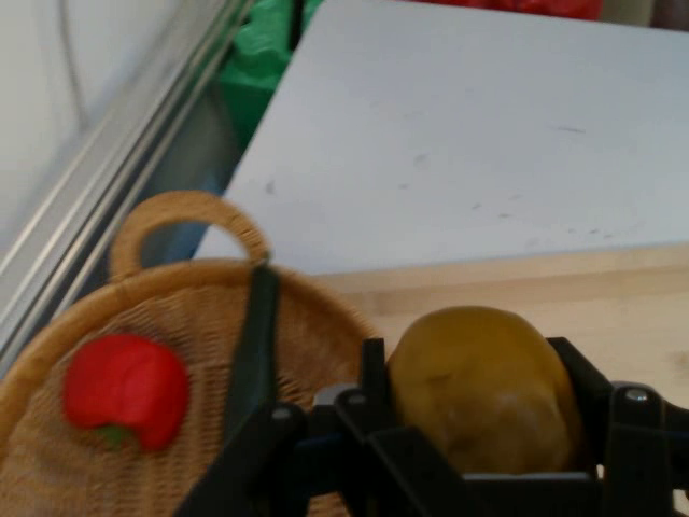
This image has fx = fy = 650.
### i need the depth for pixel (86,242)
61.2 cm

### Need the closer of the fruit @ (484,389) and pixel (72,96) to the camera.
the fruit @ (484,389)

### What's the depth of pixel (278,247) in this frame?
56.4 cm

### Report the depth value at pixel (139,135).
68.2 cm

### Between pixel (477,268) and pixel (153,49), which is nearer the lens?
pixel (477,268)

